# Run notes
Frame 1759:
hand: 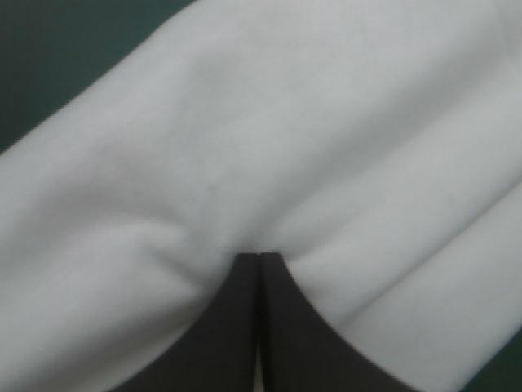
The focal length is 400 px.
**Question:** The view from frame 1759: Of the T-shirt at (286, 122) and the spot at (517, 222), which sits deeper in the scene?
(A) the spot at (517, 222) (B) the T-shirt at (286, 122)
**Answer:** (A) the spot at (517, 222)

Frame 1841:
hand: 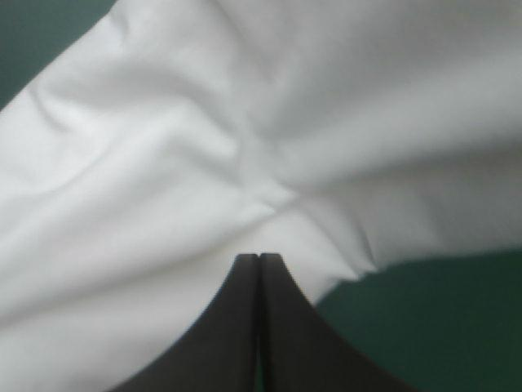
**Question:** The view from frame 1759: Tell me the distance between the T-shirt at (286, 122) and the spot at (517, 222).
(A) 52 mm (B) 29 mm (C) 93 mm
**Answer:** (C) 93 mm

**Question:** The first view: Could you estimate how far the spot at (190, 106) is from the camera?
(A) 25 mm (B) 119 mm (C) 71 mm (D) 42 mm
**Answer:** (B) 119 mm

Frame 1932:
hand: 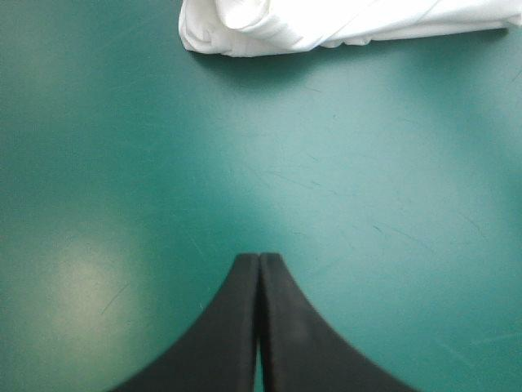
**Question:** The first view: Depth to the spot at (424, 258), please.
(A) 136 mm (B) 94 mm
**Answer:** (A) 136 mm

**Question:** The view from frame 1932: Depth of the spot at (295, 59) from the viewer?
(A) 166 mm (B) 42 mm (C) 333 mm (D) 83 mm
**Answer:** (C) 333 mm

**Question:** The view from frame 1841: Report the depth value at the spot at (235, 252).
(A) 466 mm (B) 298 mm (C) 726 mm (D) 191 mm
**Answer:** (D) 191 mm

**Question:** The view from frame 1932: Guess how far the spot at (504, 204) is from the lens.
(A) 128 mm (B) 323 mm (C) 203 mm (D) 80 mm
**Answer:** (B) 323 mm

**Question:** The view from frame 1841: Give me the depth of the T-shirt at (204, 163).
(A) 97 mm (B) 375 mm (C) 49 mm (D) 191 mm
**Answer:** (D) 191 mm

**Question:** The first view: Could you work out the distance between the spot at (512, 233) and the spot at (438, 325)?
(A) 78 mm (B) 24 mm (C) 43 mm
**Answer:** (C) 43 mm

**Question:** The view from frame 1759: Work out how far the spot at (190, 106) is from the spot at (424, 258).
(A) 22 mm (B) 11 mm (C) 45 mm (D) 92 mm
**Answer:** (D) 92 mm

